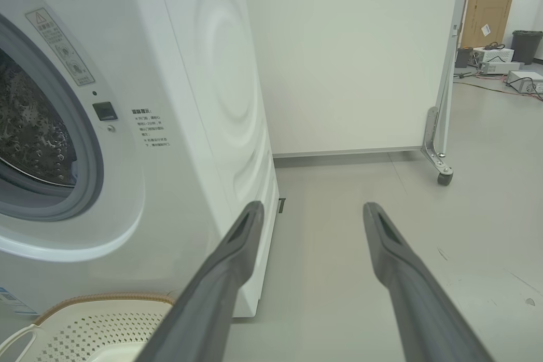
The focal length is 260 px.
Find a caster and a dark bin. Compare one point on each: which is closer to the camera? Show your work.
Caster: pixel (442, 178), depth ≈ 88.6 cm
Dark bin: pixel (525, 40), depth ≈ 234.3 cm
Depths: 88.6 < 234.3
Closer: caster
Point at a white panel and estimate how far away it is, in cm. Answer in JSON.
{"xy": [355, 72], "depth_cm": 84.4}
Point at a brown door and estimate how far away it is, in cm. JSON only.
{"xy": [485, 15], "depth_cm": 234.6}
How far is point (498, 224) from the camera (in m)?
0.719
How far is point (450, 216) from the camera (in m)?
0.765
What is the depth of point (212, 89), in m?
0.376
